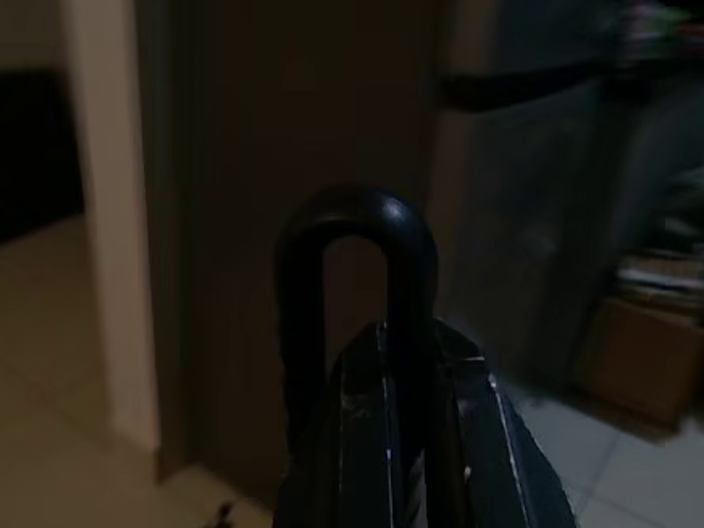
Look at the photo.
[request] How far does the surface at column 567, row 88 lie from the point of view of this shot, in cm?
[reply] 95.3 cm
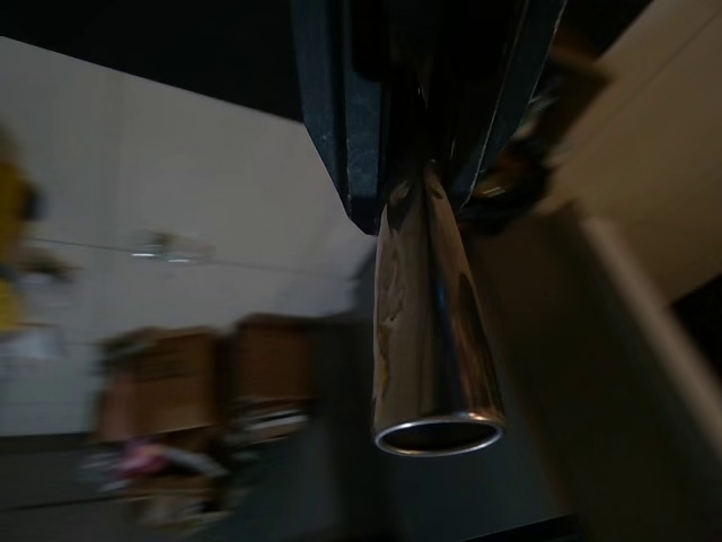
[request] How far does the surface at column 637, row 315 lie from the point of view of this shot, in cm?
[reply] 91.1 cm
